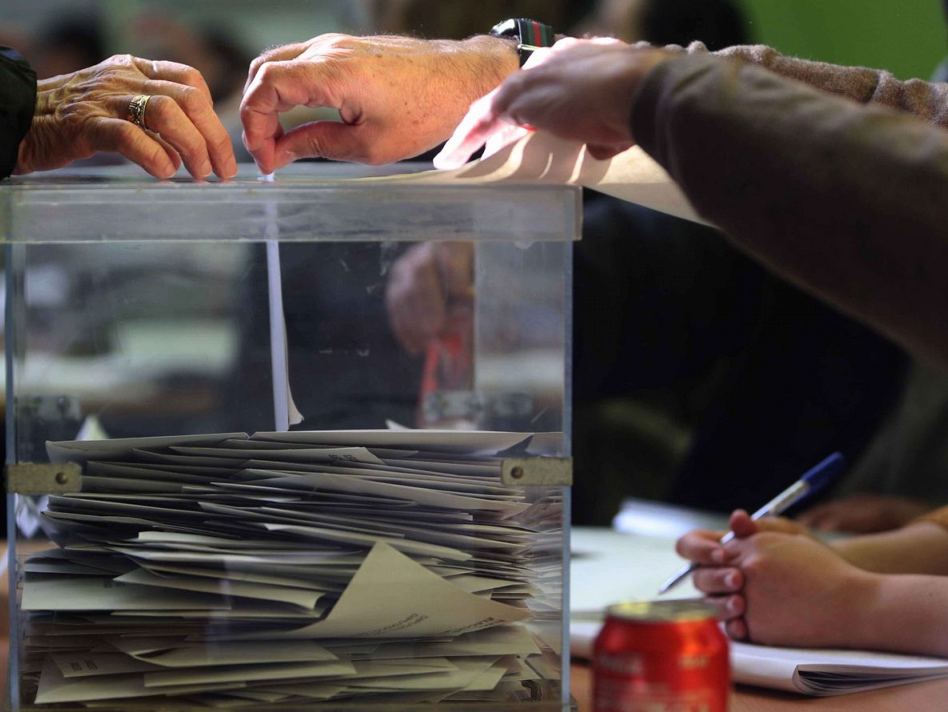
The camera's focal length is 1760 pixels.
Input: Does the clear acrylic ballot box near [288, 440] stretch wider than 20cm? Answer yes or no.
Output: Yes.
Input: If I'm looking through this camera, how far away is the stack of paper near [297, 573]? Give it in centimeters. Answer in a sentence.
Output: Relative to the camera, the stack of paper near [297, 573] sits at a depth of 104.4cm.
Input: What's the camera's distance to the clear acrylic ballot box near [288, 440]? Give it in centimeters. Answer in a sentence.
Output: From the lens, the clear acrylic ballot box near [288, 440] is about 107.7cm away.
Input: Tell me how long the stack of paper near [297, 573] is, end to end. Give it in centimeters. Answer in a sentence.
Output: The real-world length of the stack of paper near [297, 573] comes to approximately 31.9cm.
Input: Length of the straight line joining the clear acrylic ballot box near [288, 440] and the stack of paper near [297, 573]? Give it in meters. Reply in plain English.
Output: Straight-line distance, the clear acrylic ballot box near [288, 440] to the stack of paper near [297, 573]: 0.084m.
